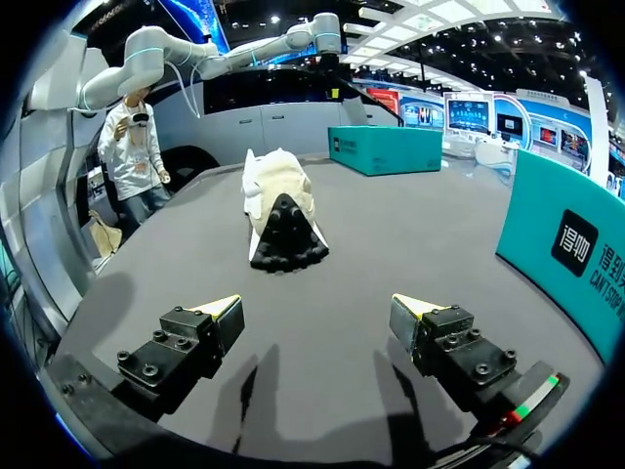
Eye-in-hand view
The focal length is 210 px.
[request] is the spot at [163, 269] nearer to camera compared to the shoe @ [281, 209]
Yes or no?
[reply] no
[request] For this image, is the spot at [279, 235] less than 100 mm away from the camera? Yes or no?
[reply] no
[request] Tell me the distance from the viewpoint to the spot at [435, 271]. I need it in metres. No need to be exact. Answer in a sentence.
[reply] Along the camera's viewing axis, the spot at [435, 271] is 0.20 m out.
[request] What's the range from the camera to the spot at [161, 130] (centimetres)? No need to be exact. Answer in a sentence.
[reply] The depth of the spot at [161, 130] is 195 cm.
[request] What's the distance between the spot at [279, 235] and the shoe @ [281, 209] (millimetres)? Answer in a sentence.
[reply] A straight line from the spot at [279, 235] to the shoe @ [281, 209] would be 28 mm long.
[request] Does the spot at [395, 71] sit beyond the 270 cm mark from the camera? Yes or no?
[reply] yes
